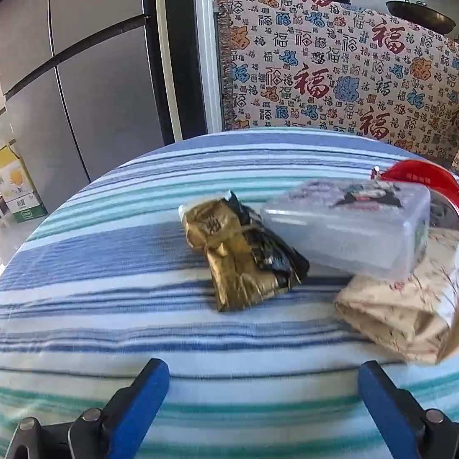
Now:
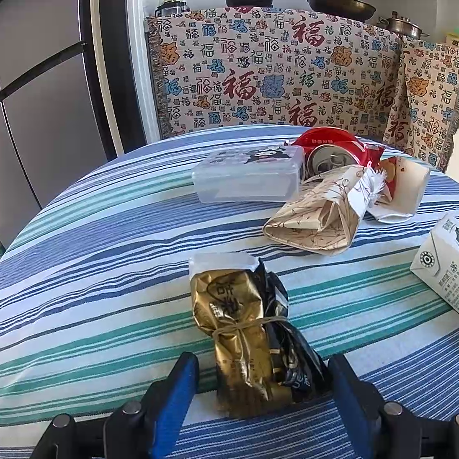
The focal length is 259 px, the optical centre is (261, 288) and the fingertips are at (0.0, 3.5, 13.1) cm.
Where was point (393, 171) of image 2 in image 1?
out of view
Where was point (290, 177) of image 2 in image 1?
[400, 243]
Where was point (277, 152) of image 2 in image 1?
[384, 196]
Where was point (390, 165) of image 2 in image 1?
out of view
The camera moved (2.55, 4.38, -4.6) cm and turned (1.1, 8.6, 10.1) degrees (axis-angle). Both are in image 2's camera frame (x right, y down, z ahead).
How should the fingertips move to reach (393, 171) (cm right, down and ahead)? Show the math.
Match in image 1: out of view, so can't triangulate
Depth by eye ≈ 21.0 cm
Right of the camera ≈ 12.8 cm
Down from the camera ≈ -11.4 cm
From the fingertips = (right, down, depth) - fingertips = (12.8, -11.4, 21.0) - (0.0, 3.5, 13.1) = (12.8, -14.9, 7.9) cm
If I closed now, would that point be between the fingertips? no
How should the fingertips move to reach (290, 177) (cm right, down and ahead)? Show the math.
Match in image 1: (400, 243)
Lens distortion: too large to triangulate
Depth by eye ≈ 18.7 cm
Right of the camera ≈ 2.3 cm
Down from the camera ≈ -8.6 cm
From the fingertips = (right, down, depth) - fingertips = (2.3, -8.6, 18.7) - (0.0, 3.5, 13.1) = (2.3, -12.1, 5.6) cm
If I closed now, would that point be between the fingertips? no
